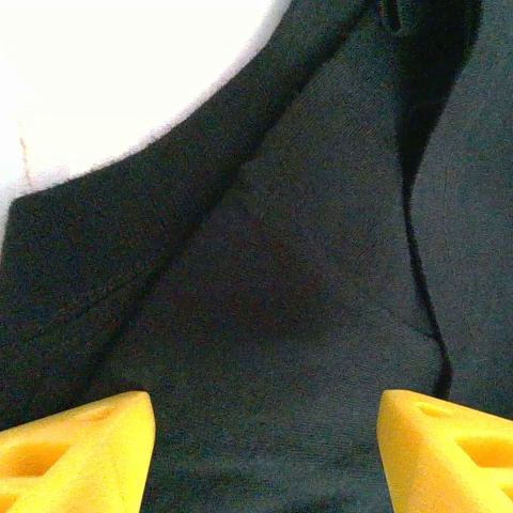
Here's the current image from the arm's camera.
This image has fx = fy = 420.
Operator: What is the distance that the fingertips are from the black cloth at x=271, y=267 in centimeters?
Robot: 3.3 cm
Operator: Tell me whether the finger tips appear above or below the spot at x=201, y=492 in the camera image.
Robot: above
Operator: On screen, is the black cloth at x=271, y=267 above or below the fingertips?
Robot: above
